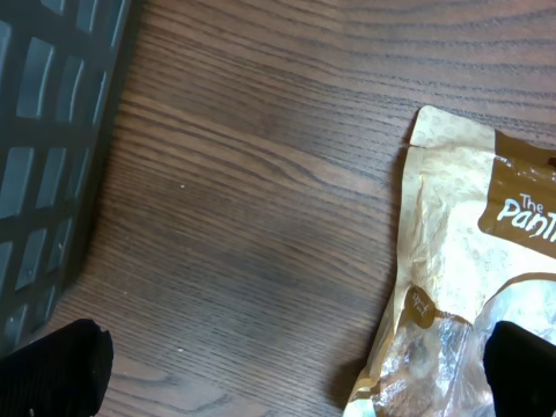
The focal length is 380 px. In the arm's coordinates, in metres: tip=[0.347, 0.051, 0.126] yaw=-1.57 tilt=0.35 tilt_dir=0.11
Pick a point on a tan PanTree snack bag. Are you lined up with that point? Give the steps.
Tan PanTree snack bag: at (516, 256)
Spot straight below the gripper: (292, 242)
Offset right in the image ≈ 0.119 m
Offset up in the image ≈ -0.001 m
Image right, in the arm's axes = (cos(yaw), sin(yaw)) = (cos(-1.57), sin(-1.57)) = (0.001, -1.000)
Image up, in the arm's axes = (-sin(yaw), cos(yaw)) = (1.000, 0.001)
Move = offset right × image right + offset up × image up = 0.119 × (0.001, -1.000) + (-0.001) × (1.000, 0.001) = (-0.001, -0.119) m
Goal = tip + move = (0.347, 0.051) + (-0.001, -0.119) = (0.346, -0.068) m
Distance to move = √((-0.001)² + (-0.119)²) = 0.119 m
Lined up (within 0.02 m)? 0.119 ≥ 0.02, so no
